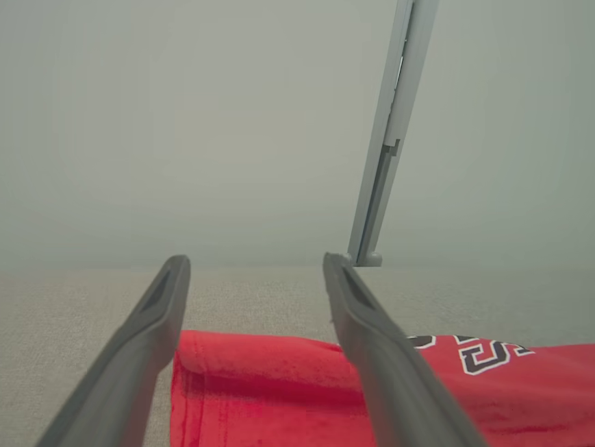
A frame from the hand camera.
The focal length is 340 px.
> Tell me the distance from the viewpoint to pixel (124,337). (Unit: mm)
68
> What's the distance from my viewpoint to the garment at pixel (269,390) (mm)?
241
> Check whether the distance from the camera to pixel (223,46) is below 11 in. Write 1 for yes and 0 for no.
0
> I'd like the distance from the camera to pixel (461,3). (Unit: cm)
64.0
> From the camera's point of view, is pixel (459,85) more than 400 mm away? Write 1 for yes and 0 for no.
1
